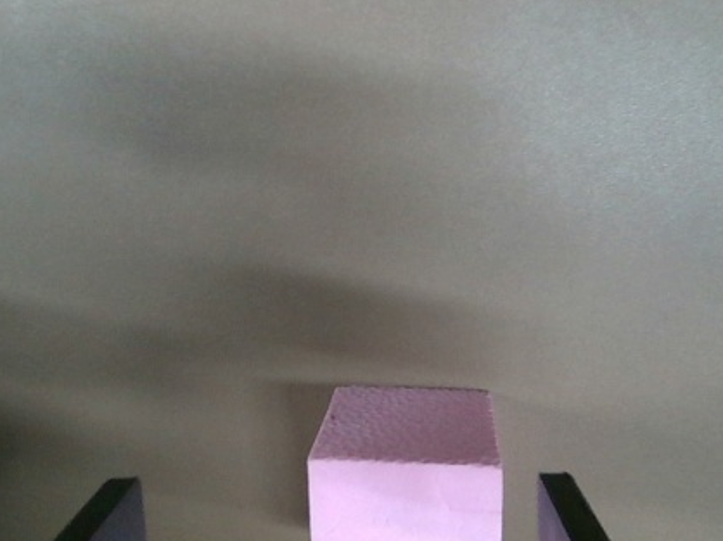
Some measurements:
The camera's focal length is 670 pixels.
How far is pixel 163,393 from where the picture was taken? Answer in centimetres.
Answer: approx. 27.3 centimeters
I'd like the distance from the camera to the pink block at 405,529. Answer in centimetres.
Answer: approx. 21.0 centimeters
I want to know how far pixel 159,6 is from the camera. Answer in centimetres.
Answer: approx. 23.5 centimeters
Out of pixel 571,389 and pixel 469,472, which one is the farther away?
Answer: pixel 571,389
From pixel 19,268, how far is the pink block at 405,529? Answer in centimetres.
Answer: approx. 17.7 centimeters
Between pixel 469,472 and pixel 248,372, what's the distance? Answer in centimetres.
Answer: approx. 10.2 centimeters
What's the z-distance of pixel 248,372 from the camera? Answer in centimetres.
Answer: approx. 26.7 centimeters
